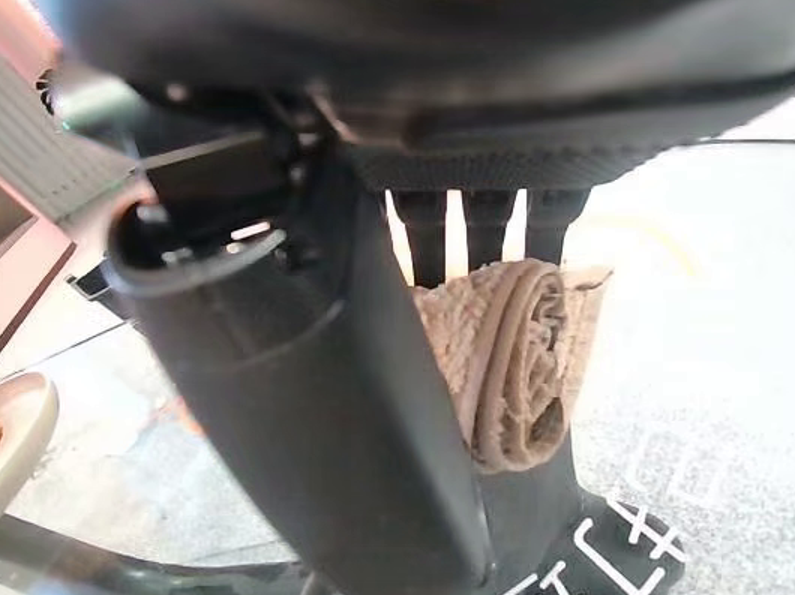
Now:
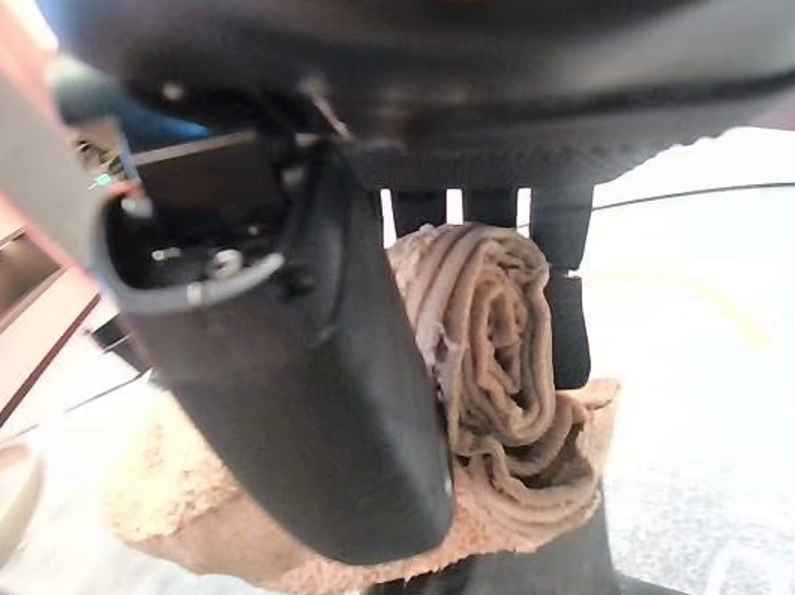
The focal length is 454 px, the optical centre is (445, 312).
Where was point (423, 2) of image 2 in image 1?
on the gripper
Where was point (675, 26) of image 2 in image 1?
on the gripper
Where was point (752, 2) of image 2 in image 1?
on the gripper
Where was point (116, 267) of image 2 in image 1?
on the gripper
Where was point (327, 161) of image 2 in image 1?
on the gripper
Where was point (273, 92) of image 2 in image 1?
on the gripper
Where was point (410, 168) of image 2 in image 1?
on the gripper
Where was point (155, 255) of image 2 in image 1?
on the gripper
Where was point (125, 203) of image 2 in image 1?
on the gripper
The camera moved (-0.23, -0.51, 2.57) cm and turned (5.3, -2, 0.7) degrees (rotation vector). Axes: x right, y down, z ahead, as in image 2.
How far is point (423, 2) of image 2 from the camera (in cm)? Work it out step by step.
In image 1: it moves with the camera, so can't triangulate
Depth ~ 4.4 cm
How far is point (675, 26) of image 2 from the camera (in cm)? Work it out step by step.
In image 1: it moves with the camera, so can't triangulate
Depth ~ 4.5 cm
